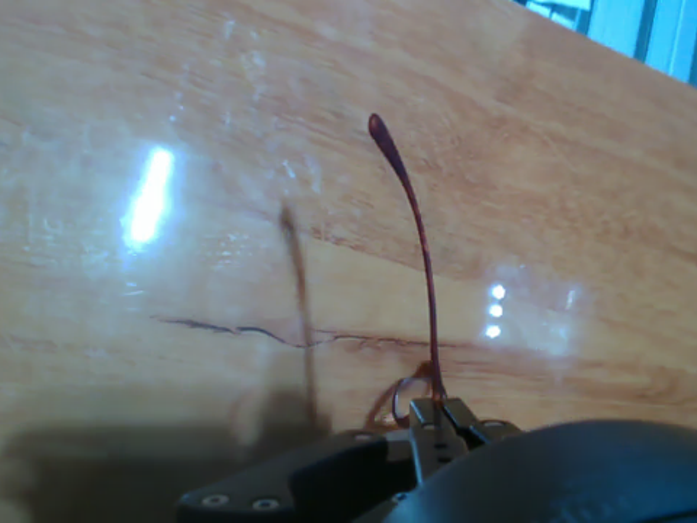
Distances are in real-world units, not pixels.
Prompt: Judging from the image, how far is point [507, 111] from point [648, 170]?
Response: From point [507, 111] to point [648, 170] it is 10.3 cm.

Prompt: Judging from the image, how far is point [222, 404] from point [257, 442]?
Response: From point [222, 404] to point [257, 442] it is 2.5 cm.

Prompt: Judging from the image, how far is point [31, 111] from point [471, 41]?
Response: From point [31, 111] to point [471, 41] it is 23.3 cm.

